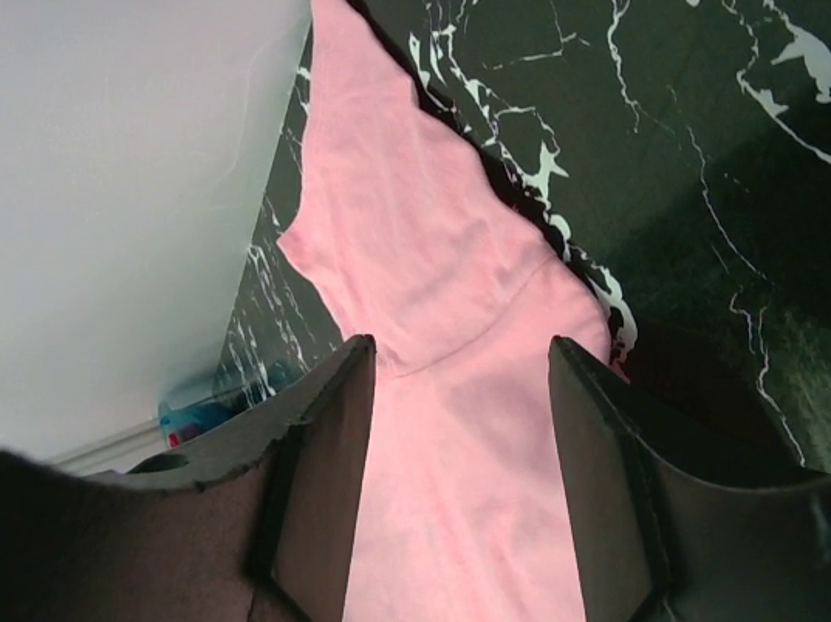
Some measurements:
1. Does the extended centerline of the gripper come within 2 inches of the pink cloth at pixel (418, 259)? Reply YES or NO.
NO
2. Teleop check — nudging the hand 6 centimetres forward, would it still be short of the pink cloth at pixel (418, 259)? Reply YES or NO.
YES
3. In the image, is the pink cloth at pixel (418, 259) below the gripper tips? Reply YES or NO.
NO
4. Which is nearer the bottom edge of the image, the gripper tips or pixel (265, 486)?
pixel (265, 486)
